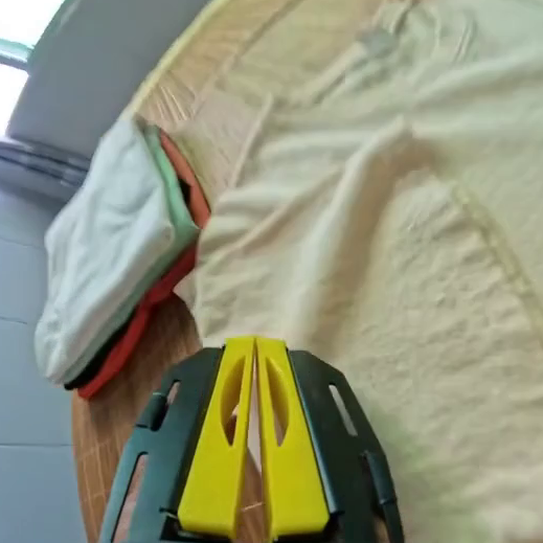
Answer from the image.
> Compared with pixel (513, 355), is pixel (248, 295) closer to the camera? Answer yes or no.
no
